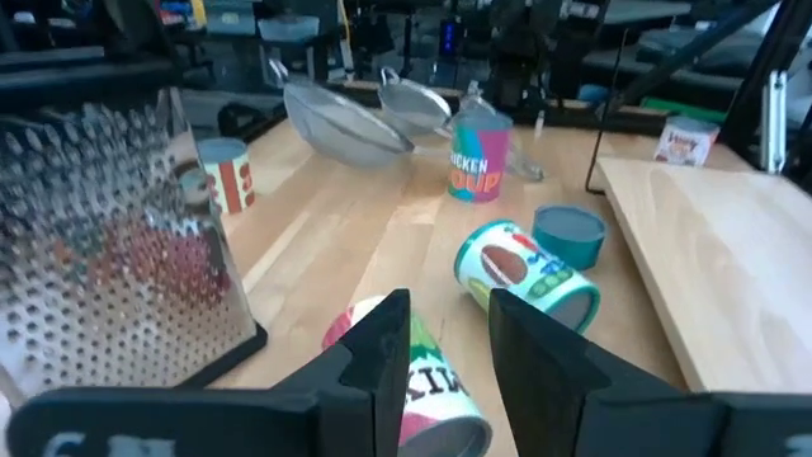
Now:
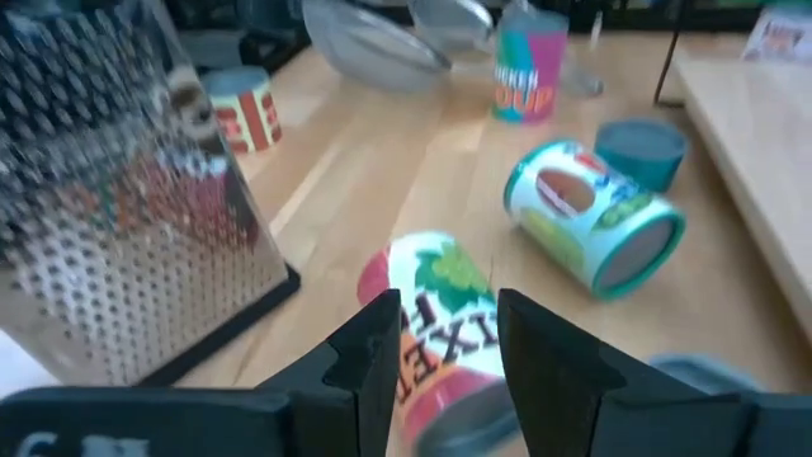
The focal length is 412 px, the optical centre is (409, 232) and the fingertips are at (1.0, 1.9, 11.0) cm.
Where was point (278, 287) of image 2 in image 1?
[246, 343]
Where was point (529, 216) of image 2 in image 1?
[475, 285]
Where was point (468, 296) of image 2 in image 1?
[418, 352]
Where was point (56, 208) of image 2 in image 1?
[28, 259]
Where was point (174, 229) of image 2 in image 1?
[159, 284]
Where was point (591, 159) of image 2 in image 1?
[526, 239]
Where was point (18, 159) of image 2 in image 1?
[4, 213]
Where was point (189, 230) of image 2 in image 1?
[174, 286]
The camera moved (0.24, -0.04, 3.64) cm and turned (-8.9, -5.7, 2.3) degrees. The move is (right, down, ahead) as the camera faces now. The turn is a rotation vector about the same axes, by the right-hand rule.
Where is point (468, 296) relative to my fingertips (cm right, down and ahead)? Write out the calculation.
In image 1: (418, 352)
Lens distortion: small
Without the rotation = (418, 352) rotated by (8.9, 5.7, -2.3) degrees = (462, 284)
Parallax in y = 284 - 296 = -12 px
Pixels from centre = 284 - 232 = 52 px
Depth = (focal length * move down - pixels from centre * move ahead) / parallax = (412 * (-0.04) - 52 * 3.64) / (-12) = (-16.48 - 189.28) / (-12) = -205.76 / (-12) = 17.1 cm
Right of the camera = (x - centre x) * depth / focal length = (468 - 409) * 17.1 / 412 = 2.4 cm
Down from the camera = (y - centre y) * depth / focal length = (296 - 232) * 17.1 / 412 = 2.7 cm
Offset = (right, down, depth) - fingertips = (2.4, 2.7, 17.1) - (1.0, 1.9, 11.0) = (1.4, 0.8, 6.1) cm
Between the fingers? no
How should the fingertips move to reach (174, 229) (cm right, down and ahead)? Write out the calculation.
In image 1: (159, 284)
Lens distortion: small
Without the rotation = (159, 284) rotated by (8.9, 5.7, -2.3) degrees = (215, 227)
Parallax in x = 215 - 174 = 41 px
Pixels from centre = 215 - 409 = -194 px
Depth = (focal length * move right - pixels from centre * move ahead) / parallax = (412 * 0.24 - (-194) * 3.64) / 41 = (98.88 - (-706.16)) / 41 = 805.04 / 41 = 19.6 cm
Right of the camera = (x - centre x) * depth / focal length = (174 - 409) * 19.6 / 412 = -11.2 cm
Down from the camera = (y - centre y) * depth / focal length = (229 - 232) * 19.6 / 412 = -0.1 cm
Offset = (right, down, depth) - fingertips = (-11.2, -0.1, 19.6) - (1.0, 1.9, 11.0) = (-12.2, -2.0, 8.6) cm
Between the fingers? no
